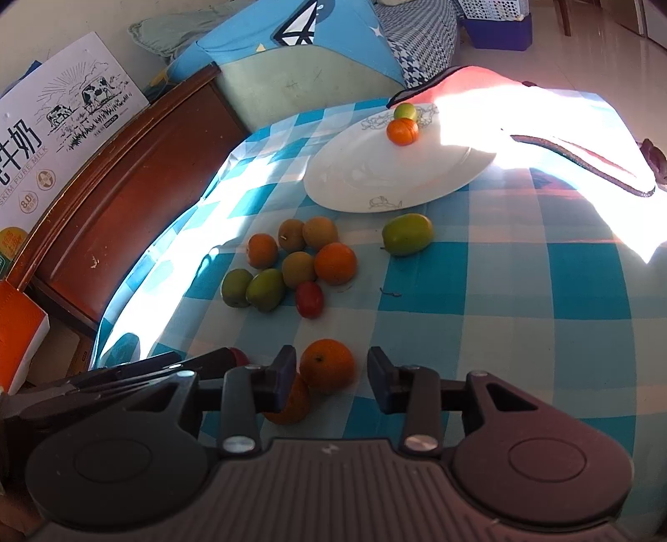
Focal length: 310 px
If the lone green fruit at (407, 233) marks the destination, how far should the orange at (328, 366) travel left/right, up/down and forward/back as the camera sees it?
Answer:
5.3 centimetres right / 7.9 centimetres up / 3.5 centimetres forward.
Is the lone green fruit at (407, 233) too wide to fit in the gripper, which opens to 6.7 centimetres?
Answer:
No.
